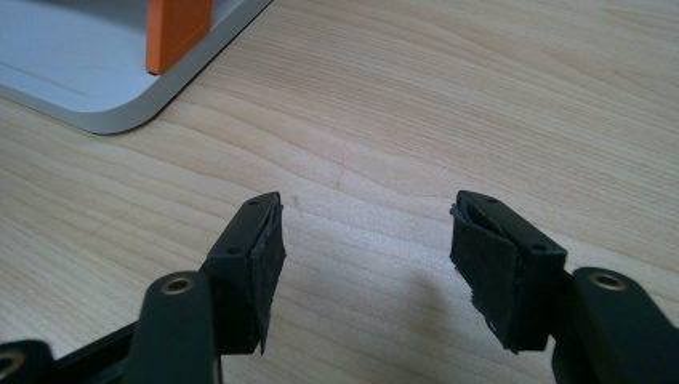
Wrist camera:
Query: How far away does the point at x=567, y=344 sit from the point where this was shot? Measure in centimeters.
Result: 6.4 centimeters or so.
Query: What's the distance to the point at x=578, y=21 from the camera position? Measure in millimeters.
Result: Estimated at 195 millimeters.
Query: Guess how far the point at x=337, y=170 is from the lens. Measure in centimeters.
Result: Roughly 14.2 centimeters.
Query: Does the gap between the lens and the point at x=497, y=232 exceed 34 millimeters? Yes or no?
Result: Yes
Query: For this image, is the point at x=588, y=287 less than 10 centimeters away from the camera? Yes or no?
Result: Yes
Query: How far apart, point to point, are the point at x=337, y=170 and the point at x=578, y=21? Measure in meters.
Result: Roughly 0.171 meters.
